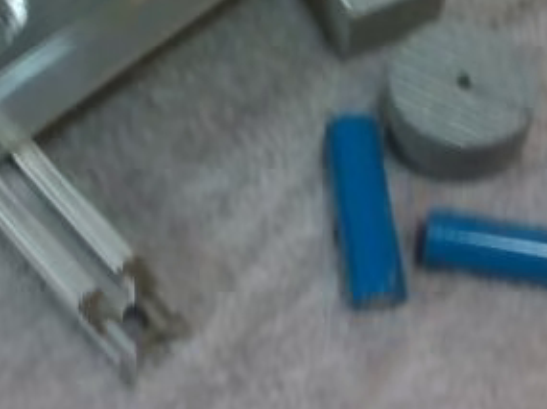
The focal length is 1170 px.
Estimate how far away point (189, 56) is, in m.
0.411
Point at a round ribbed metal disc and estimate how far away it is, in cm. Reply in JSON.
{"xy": [461, 83], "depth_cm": 37.1}
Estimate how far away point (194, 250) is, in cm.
37.0
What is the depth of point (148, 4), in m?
0.369
